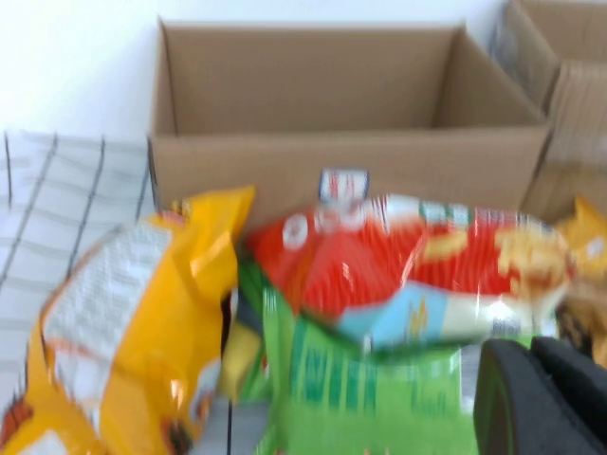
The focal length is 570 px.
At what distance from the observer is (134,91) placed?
0.615m

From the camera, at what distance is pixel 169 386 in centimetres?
33.9

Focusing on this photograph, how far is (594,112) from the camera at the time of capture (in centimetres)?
48.0

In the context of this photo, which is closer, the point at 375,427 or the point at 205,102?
the point at 375,427

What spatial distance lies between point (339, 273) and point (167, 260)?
0.402 ft

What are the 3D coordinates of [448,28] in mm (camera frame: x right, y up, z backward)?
(152, 211, -591)

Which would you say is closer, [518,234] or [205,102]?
[518,234]

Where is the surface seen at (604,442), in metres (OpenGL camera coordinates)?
(0.043, -0.029, -0.081)

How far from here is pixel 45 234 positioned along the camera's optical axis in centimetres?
53.5

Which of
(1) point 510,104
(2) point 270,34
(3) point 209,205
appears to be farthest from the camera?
(2) point 270,34

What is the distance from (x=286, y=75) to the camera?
0.602 metres

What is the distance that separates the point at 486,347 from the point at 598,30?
0.604 meters

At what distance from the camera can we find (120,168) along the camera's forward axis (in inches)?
24.77

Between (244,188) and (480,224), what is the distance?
0.567ft

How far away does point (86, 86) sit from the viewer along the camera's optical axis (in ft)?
1.988

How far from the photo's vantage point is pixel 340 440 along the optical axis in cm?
33.6

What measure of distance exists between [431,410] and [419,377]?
0.020m

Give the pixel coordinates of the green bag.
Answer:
(370,398)
